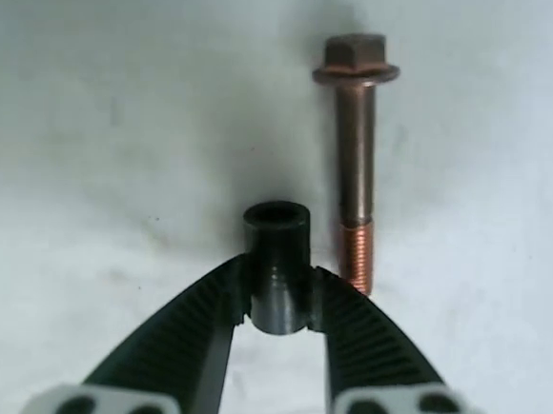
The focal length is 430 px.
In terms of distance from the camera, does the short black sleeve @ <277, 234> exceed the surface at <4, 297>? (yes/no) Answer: no
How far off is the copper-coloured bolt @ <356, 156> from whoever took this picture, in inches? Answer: 5.2 inches
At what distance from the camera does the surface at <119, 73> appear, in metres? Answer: 0.119 metres
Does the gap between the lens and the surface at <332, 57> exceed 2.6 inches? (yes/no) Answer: yes
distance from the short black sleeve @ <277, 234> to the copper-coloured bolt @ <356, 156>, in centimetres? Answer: 3.5 centimetres
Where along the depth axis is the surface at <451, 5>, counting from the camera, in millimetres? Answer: 126 millimetres
